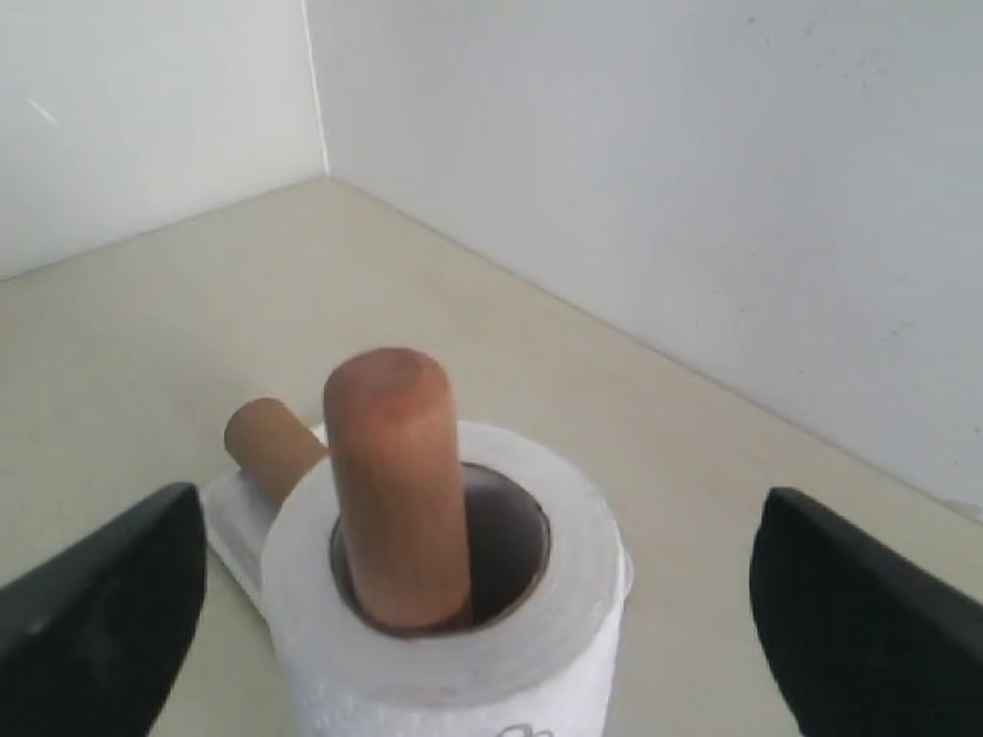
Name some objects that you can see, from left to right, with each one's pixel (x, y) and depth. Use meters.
brown wooden cylinder: [264, 438]; 0.533 m
brown wooden cylinder: [390, 413]; 0.132 m
white paper roll: [546, 667]; 0.143 m

